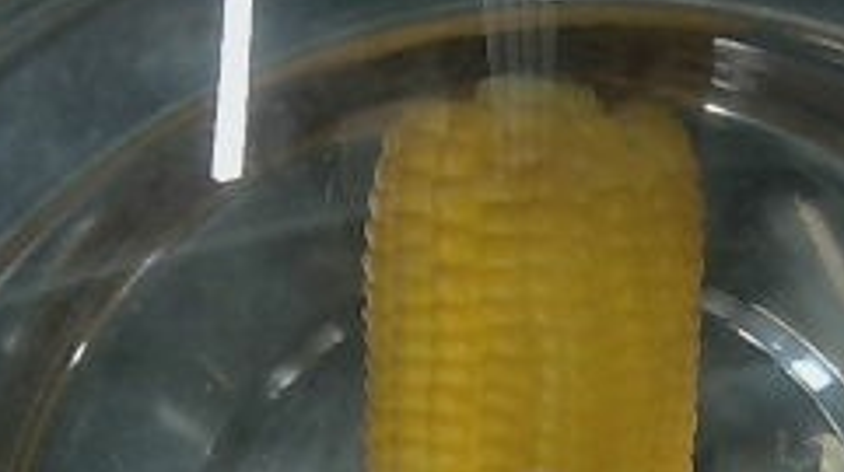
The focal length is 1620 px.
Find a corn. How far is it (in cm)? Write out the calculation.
Pixel: (534, 232)
Opposite edges: (369, 400), (695, 400)
Size in the image = 695 - 369 = 326 px
Real size ≈ 4.9 cm
Depth = focal length * real size / size in the image = 1620 * 4.9 / 326 = 24.3 cm
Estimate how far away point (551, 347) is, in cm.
23.0
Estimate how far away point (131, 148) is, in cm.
20.0
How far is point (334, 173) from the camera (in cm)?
25.1
